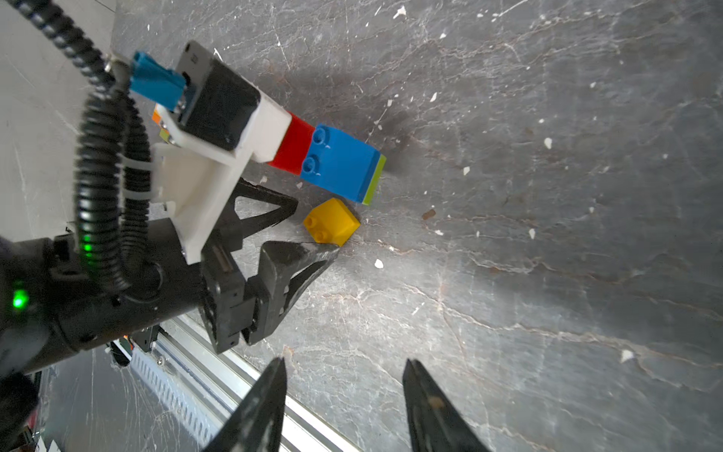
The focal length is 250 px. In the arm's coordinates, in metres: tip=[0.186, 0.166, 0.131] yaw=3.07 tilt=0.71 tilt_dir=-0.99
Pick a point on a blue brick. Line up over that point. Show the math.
Blue brick: at (340, 164)
Where the gripper would land: (420, 306)
Offset right in the picture ≈ -0.031 m
Offset up in the picture ≈ 0.090 m
Picture right, in the arm's axes = (cos(yaw), sin(yaw)) = (cos(3.07), sin(3.07)) = (-0.997, 0.072)
Picture up, in the arm's axes = (-sin(yaw), cos(yaw)) = (-0.072, -0.997)
Move = offset right · picture right + offset up · picture up = -0.031 · (-0.997, 0.072) + 0.090 · (-0.072, -0.997) = (0.024, -0.092) m
Goal = tip + move = (0.186, 0.166) + (0.024, -0.092) = (0.210, 0.074) m
Distance to move = √(0.024² + (-0.092)²) = 0.095 m
Already lined up (within 0.02 m)? 0.095 ≥ 0.02, so no
